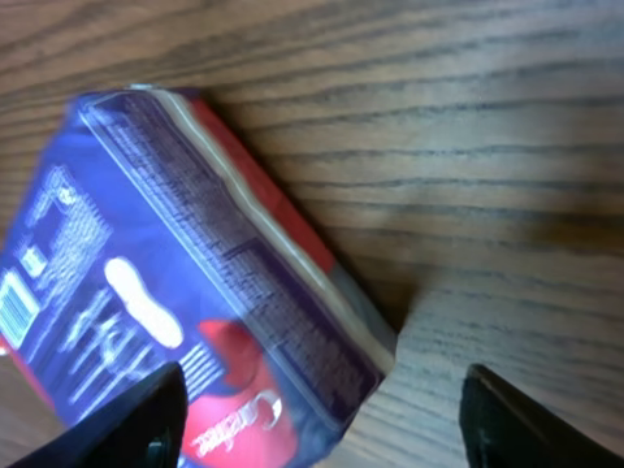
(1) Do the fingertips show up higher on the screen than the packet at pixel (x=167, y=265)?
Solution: no
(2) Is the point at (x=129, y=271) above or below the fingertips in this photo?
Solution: above
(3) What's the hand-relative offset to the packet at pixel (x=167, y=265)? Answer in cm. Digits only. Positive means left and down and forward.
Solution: [+4.0, -1.7, +2.4]
